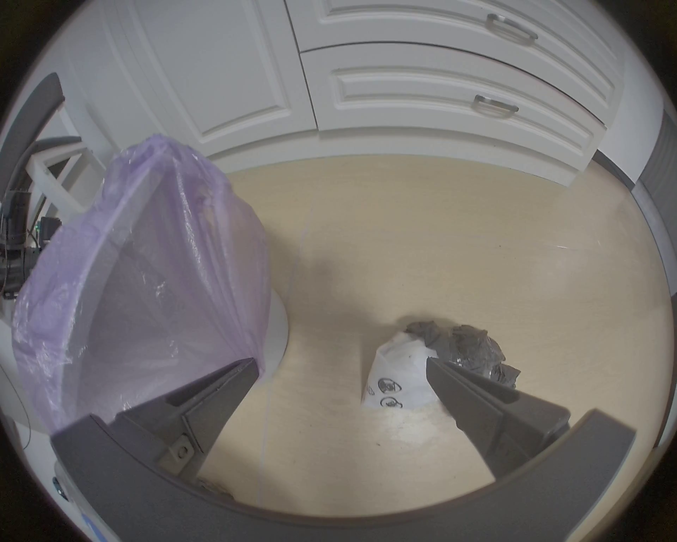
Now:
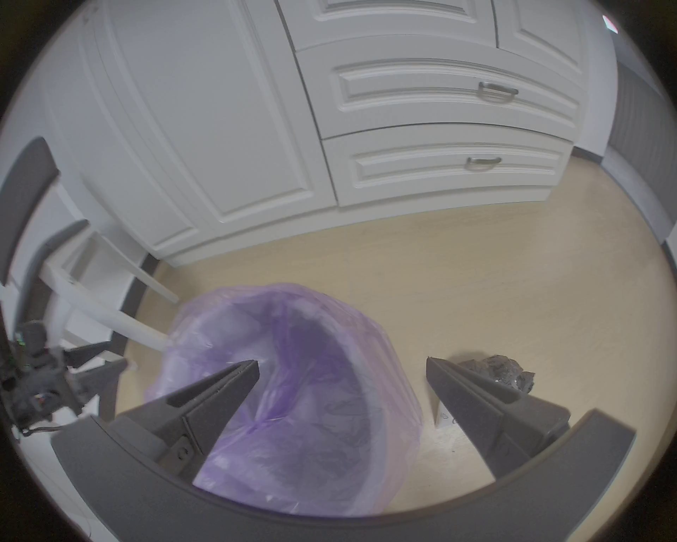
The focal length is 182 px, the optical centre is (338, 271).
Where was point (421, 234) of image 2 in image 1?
[409, 174]
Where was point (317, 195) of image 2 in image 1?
[295, 115]
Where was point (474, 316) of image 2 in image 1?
[451, 273]
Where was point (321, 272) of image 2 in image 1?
[284, 197]
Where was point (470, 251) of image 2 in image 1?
[465, 202]
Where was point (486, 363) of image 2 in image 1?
[450, 330]
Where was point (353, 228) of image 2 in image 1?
[334, 159]
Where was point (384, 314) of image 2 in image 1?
[336, 246]
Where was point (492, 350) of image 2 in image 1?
[465, 319]
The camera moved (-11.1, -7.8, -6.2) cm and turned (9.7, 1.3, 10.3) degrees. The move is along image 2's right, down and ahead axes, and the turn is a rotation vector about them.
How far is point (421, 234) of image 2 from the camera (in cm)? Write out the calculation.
In image 1: (409, 174)
Lens distortion: too large to triangulate
Depth by eye ≈ 47.0 cm
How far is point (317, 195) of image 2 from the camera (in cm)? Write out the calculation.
In image 1: (295, 115)
Lens distortion: too large to triangulate
Depth by eye ≈ 44.9 cm
